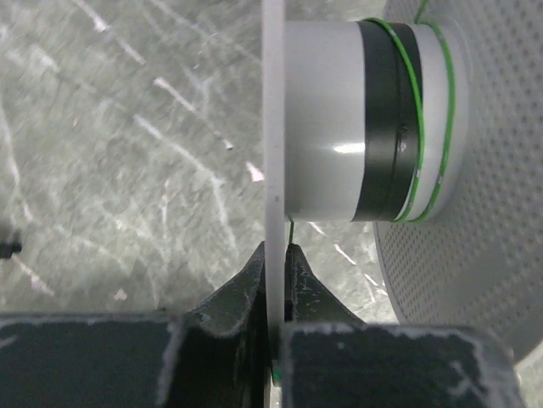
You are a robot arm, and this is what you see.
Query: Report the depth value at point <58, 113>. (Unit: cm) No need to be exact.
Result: 35 cm.
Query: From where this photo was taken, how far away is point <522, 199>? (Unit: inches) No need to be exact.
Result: 4 in.
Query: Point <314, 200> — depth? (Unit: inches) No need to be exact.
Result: 5 in.
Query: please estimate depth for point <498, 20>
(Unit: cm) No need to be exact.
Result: 10 cm.
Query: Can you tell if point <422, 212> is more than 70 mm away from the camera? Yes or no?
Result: Yes.
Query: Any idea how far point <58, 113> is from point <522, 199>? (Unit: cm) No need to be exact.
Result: 38 cm.
